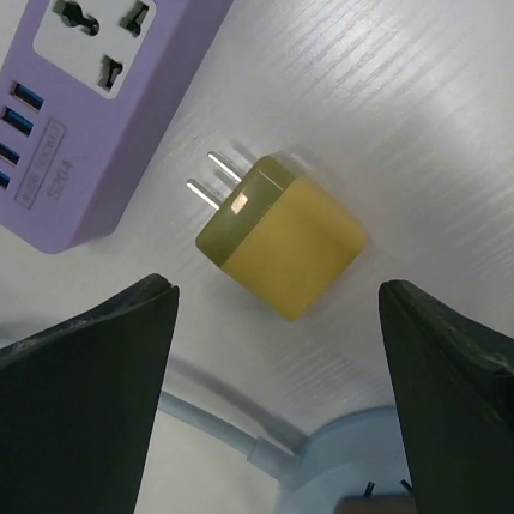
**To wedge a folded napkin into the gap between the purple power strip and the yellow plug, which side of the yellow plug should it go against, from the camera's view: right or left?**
left

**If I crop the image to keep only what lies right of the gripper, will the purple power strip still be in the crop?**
no

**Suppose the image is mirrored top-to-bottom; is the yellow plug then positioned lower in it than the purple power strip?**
no

